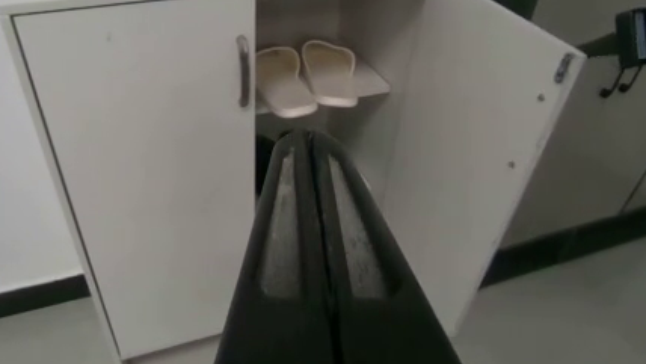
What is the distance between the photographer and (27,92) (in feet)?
1.561

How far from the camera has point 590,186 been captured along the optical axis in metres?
1.171

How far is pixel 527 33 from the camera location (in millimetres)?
555

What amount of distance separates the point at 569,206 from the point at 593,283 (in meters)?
0.344

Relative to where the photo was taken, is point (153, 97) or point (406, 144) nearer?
point (153, 97)

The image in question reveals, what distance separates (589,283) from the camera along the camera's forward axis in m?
1.400

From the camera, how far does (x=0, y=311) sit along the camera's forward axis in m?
1.030

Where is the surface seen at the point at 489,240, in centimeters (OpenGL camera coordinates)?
(22.4, -7.9, -69.9)

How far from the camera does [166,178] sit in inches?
25.12

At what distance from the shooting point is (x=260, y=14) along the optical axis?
858mm

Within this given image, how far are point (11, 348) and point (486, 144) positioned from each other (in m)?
1.022

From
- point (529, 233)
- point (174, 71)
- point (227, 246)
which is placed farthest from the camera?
point (529, 233)

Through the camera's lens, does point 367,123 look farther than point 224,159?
Yes

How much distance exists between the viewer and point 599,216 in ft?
4.268

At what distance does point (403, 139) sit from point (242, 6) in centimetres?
38.0

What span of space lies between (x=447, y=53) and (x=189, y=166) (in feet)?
1.240

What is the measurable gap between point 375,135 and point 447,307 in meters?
0.317

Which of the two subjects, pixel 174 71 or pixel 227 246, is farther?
pixel 227 246

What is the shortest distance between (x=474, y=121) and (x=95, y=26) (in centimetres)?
47.4

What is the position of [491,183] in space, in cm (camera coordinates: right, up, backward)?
(21.7, -0.1, -67.1)

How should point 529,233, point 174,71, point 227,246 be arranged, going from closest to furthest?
point 174,71
point 227,246
point 529,233

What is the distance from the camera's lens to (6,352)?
985mm

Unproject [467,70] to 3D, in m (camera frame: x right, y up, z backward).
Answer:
(0.183, 0.144, -0.652)
